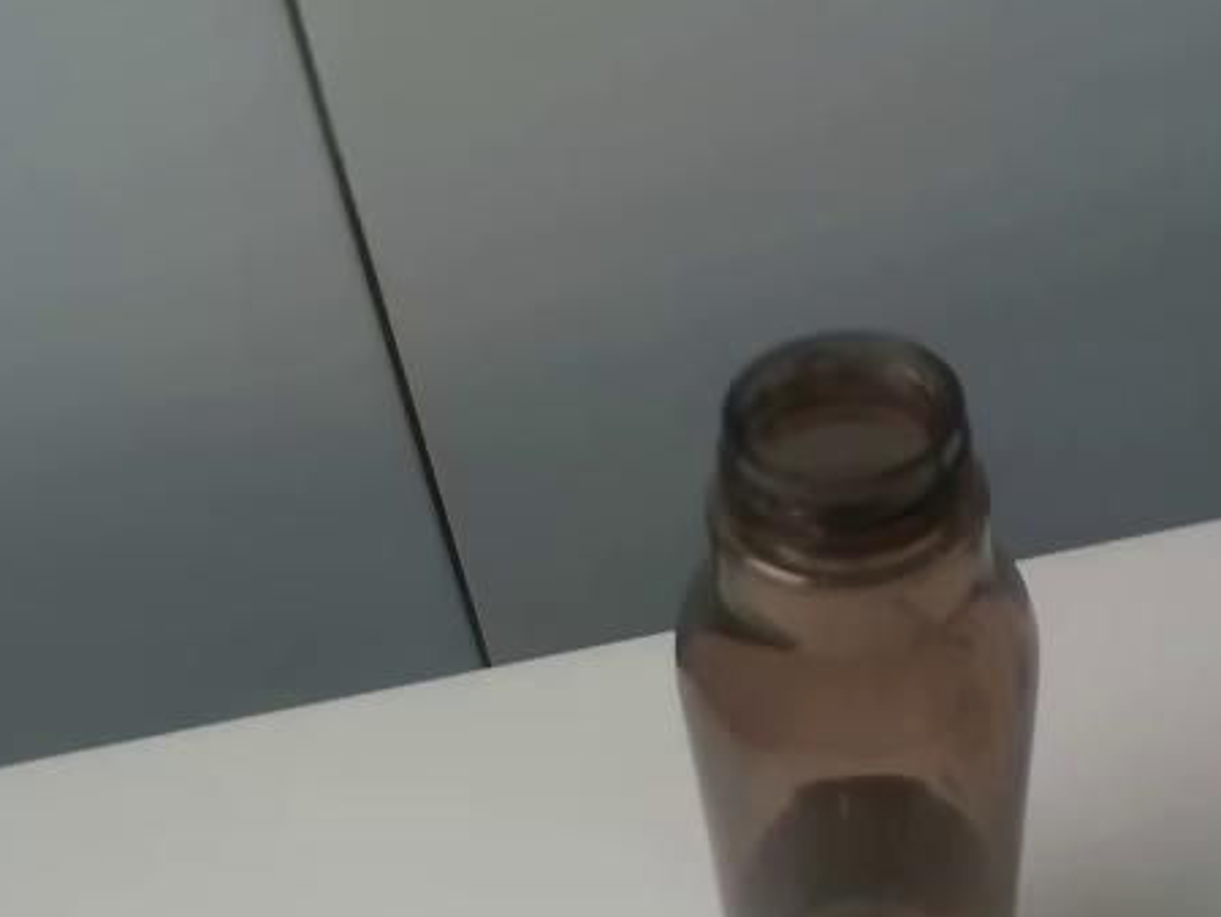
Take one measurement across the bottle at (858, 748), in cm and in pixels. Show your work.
Physical span ~ 6.1 cm
Edges: (693, 748), (1029, 748)
Span in the image = 1029 - 693 = 336 px
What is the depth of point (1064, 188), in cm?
62.1
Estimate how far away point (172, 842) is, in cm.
47.7
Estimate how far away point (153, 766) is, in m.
0.50
